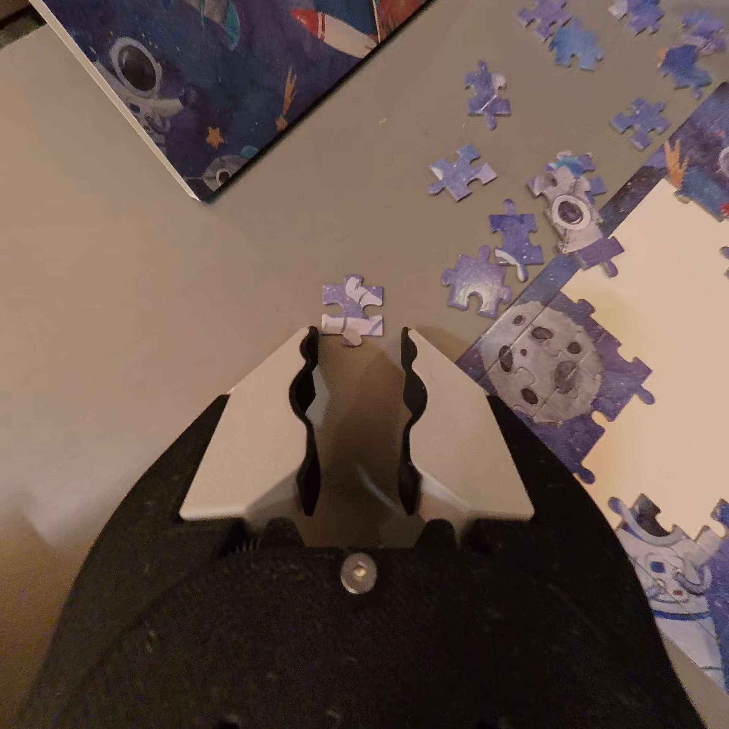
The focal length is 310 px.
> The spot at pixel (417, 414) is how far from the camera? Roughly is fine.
11 cm
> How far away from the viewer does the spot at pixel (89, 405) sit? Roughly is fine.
14 cm
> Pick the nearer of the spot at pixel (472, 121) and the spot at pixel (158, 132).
The spot at pixel (158, 132)
